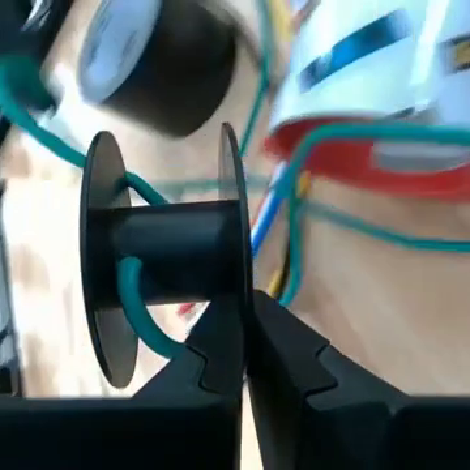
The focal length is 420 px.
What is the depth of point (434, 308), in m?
0.18
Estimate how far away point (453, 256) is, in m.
0.18
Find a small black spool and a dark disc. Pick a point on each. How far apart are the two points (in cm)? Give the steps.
Small black spool: pixel (187, 239), depth: about 10.7 cm
Dark disc: pixel (106, 196), depth: about 11.0 cm
Gap in the image plane: about 2.4 cm
Depth gap = 11.0 - 10.7 = 0.3 cm
Straight-line distance = sqrt(gap in the image plane^2 + depth gap^2) = sqrt(2.4^2 + 0.3^2) = 2.4 cm
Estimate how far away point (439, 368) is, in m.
0.17
